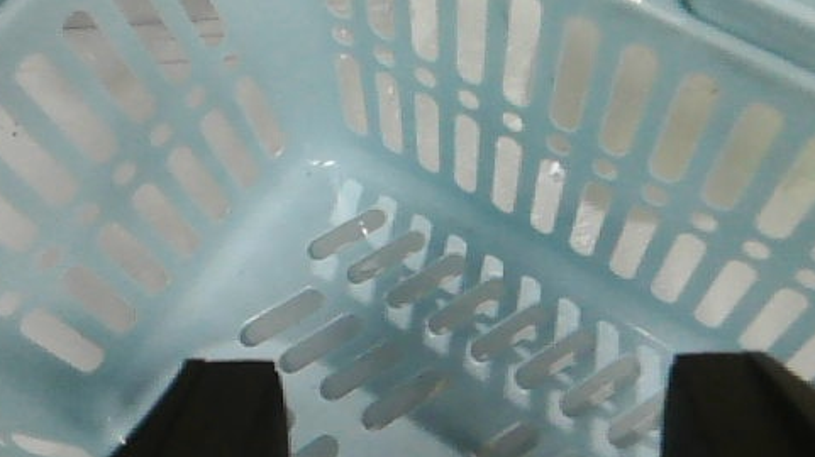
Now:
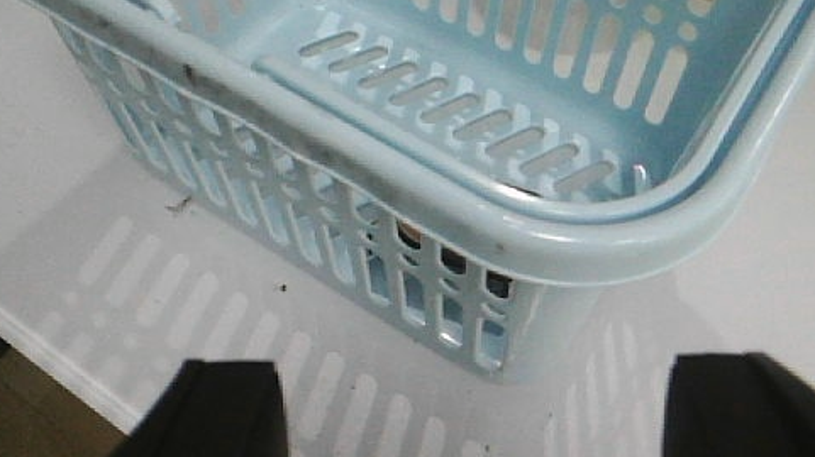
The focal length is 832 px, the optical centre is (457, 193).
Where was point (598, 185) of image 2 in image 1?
hidden
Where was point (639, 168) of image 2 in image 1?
hidden
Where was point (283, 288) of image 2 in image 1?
out of view
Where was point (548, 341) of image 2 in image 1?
out of view
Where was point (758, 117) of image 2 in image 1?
out of view
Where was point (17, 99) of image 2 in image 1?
out of view
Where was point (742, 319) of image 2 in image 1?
out of view
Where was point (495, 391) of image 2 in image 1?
out of view
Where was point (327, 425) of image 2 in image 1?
out of view
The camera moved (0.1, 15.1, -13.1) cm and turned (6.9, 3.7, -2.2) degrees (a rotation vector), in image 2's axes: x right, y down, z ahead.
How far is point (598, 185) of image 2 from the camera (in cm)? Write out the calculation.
In image 1: hidden, so can't triangulate
Estimated depth: about 45.3 cm
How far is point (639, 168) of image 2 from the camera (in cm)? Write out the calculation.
In image 1: hidden, so can't triangulate
Estimated depth: about 46.0 cm
